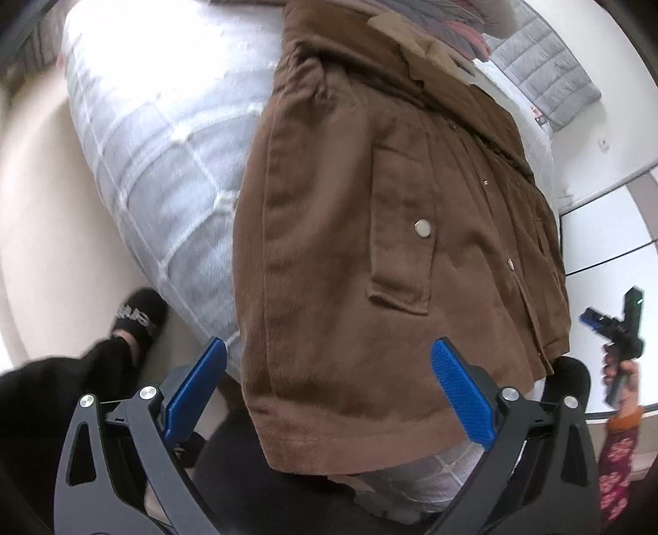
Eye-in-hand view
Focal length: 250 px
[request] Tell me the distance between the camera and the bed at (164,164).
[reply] The camera is 16.1 cm from the bed at (164,164).
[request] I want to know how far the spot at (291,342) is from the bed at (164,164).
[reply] I get 17.0 cm.
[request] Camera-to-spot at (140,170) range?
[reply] I'd estimate 15.4 cm.
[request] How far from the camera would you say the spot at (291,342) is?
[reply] That's 14.2 cm.
